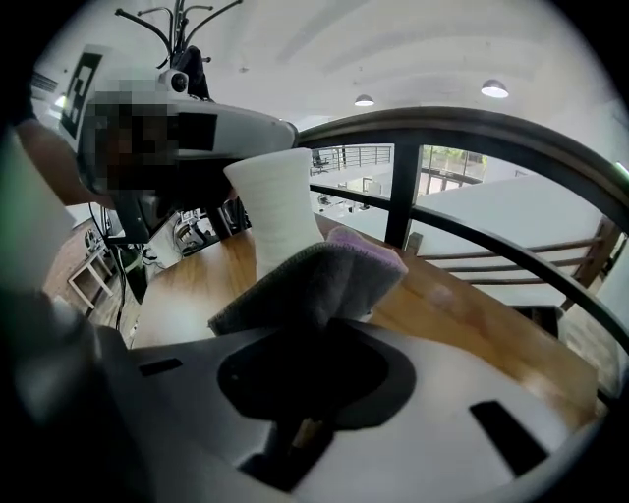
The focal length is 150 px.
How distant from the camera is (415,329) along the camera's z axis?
17.5 centimetres

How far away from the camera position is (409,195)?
322 mm

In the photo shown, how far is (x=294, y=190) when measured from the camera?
0.300 ft

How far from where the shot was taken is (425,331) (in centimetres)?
16.8

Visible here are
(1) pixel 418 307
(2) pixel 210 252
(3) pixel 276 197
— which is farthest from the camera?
(2) pixel 210 252

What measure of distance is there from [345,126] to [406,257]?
1.221 feet

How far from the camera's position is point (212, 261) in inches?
14.03

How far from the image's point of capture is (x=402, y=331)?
0.177 m

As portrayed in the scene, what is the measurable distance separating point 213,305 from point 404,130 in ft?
1.730

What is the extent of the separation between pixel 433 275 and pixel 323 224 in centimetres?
33.4

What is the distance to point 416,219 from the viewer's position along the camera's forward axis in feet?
1.116

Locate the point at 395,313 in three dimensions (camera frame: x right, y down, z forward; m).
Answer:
(0.117, 0.100, 0.201)

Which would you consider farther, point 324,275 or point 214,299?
point 214,299

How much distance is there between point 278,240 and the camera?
10.3 cm

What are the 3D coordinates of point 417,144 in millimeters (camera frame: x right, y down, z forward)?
(210, -223, 242)

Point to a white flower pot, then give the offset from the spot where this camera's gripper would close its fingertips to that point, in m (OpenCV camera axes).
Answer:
(274,202), offset (-0.021, -0.082, -0.017)

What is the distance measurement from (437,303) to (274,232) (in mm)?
268

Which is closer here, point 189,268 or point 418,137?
point 418,137
